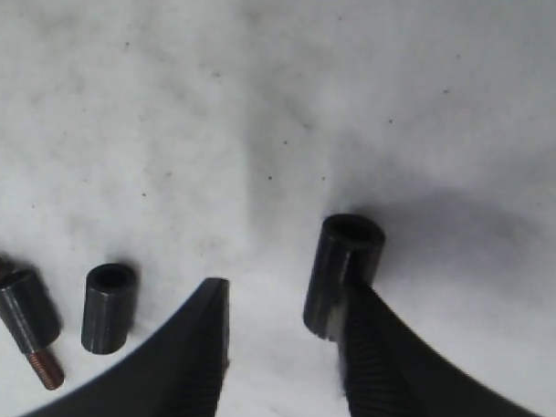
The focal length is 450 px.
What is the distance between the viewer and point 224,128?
136mm

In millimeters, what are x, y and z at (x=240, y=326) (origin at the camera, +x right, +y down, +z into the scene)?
(-14, 43, 168)

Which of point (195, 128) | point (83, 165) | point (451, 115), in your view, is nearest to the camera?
point (451, 115)

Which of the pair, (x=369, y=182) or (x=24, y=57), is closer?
(x=369, y=182)

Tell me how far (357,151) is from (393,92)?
0.018m

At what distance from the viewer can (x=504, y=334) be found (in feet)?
0.415

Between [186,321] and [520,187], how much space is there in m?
0.083

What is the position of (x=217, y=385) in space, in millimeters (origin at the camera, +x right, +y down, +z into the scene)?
(-14, 42, 110)

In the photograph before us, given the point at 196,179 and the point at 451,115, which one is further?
the point at 196,179

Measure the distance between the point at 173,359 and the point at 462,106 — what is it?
84 mm

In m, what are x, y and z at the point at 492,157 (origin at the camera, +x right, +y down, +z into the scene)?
(0.052, -0.012, 0.108)

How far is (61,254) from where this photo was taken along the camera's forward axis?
0.635 feet

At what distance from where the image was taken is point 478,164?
11.0cm

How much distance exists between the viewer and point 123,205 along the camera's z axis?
167mm

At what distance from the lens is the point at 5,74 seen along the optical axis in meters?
0.163

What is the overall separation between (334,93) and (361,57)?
12 mm

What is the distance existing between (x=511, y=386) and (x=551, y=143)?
72 millimetres

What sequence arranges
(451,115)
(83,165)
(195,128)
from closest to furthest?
(451,115) < (195,128) < (83,165)

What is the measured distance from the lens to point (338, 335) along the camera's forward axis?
0.418 feet

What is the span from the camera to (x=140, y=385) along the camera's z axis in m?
0.071

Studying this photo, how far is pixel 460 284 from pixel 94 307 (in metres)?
0.130

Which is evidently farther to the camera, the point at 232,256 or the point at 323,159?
the point at 232,256

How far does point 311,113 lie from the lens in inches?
4.82
